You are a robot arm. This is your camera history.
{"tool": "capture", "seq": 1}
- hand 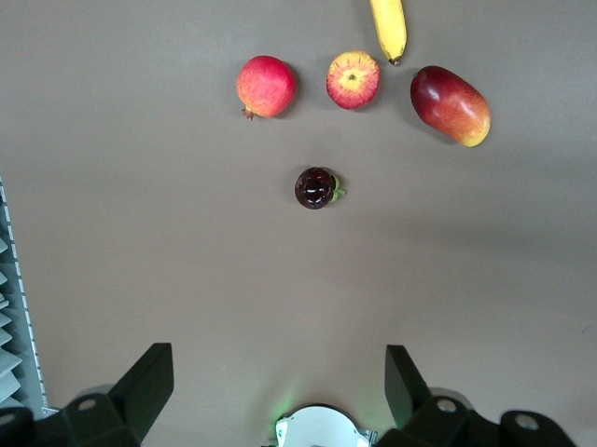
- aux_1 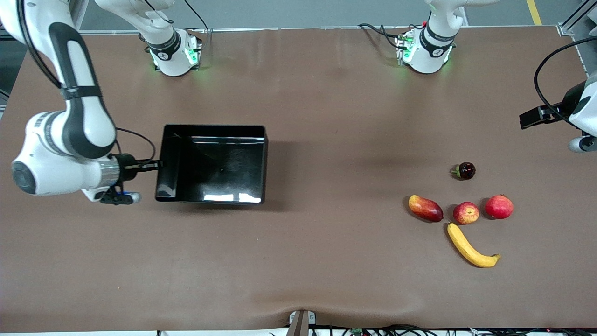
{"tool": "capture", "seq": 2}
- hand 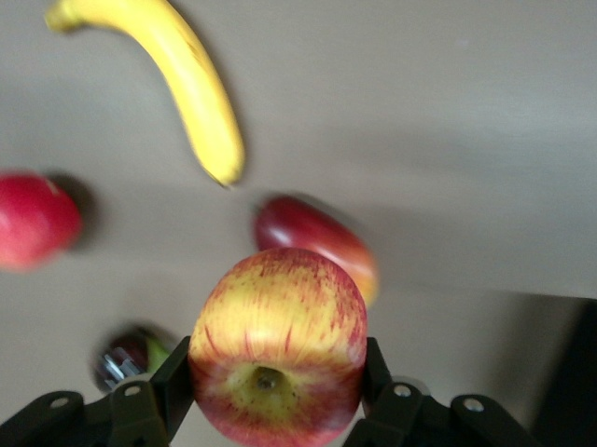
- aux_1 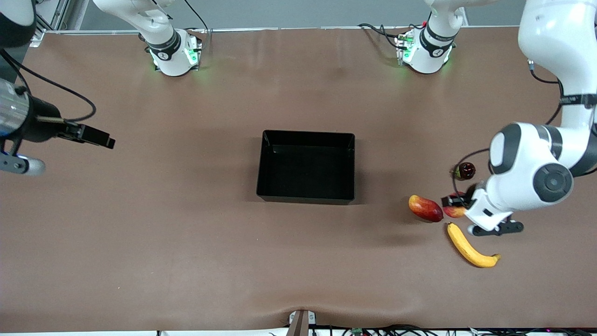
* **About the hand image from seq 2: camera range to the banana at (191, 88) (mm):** 261
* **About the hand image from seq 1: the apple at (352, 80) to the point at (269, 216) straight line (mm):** 252
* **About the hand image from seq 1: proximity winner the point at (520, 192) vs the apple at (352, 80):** apple at (352, 80)
